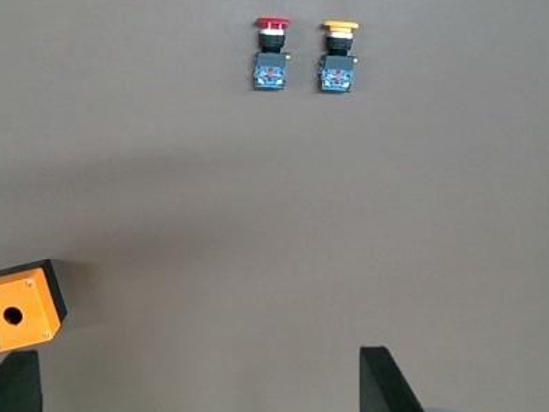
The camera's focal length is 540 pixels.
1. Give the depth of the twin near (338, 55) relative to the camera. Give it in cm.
60.0cm
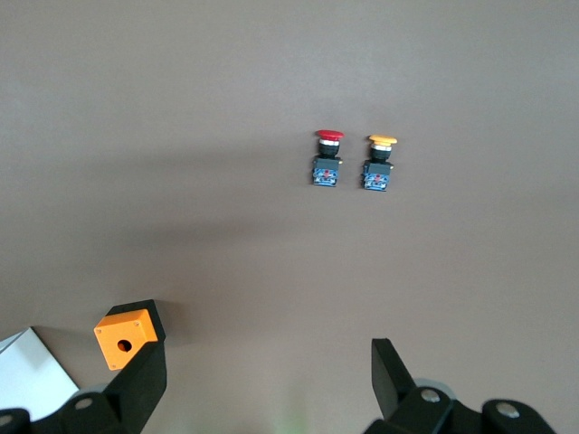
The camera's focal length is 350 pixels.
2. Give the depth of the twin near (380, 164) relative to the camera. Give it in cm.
50.1cm
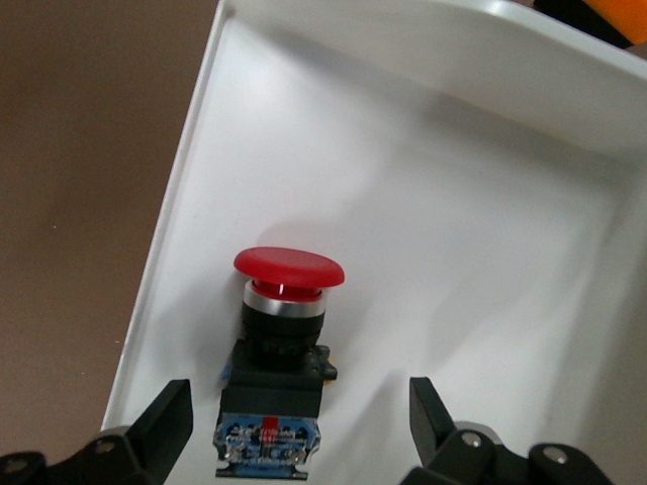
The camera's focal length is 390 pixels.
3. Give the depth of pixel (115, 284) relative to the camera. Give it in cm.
29.5cm
